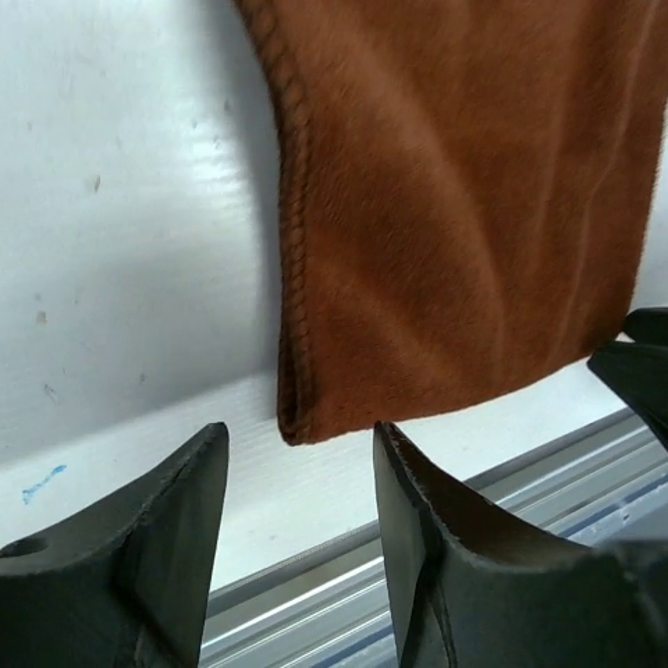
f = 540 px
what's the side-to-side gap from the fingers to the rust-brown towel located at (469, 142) Right: 0.05 meters.
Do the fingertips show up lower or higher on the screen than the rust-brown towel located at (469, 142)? Lower.
